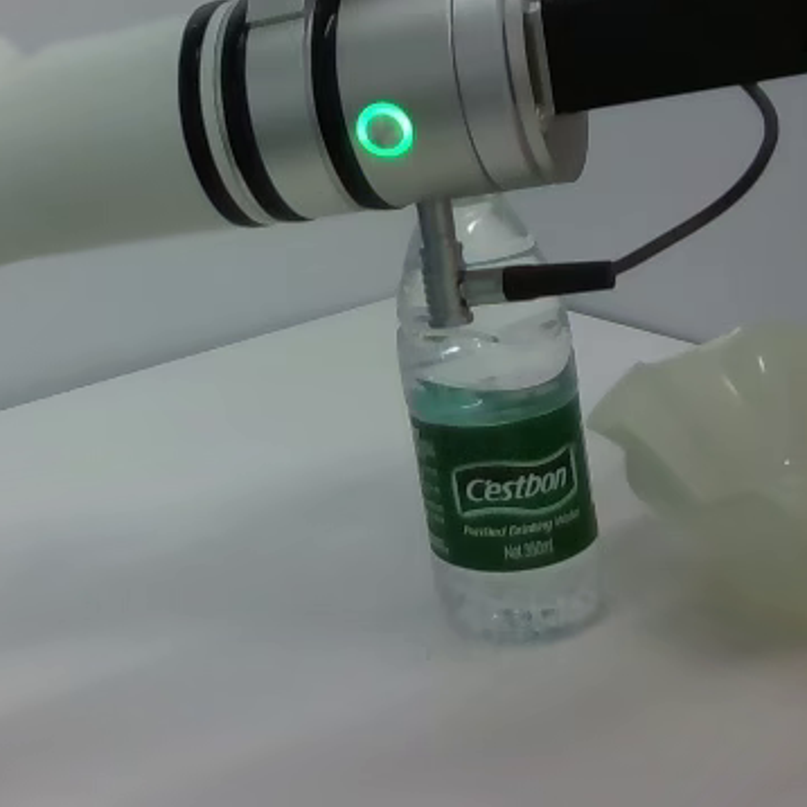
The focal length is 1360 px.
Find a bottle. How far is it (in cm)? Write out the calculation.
Location: (492, 384)
Endpoints: (416, 444), (579, 421)
Size in pixels = √((579 − 416)² + (444 − 421)²) = 165 px
Physical size ≈ 5.6 cm
Distance = focal length × physical size / size in pixels = 1360 × 5.6 / 165 = 46.2 cm
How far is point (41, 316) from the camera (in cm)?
89.2
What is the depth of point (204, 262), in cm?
92.7
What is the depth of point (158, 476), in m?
0.71
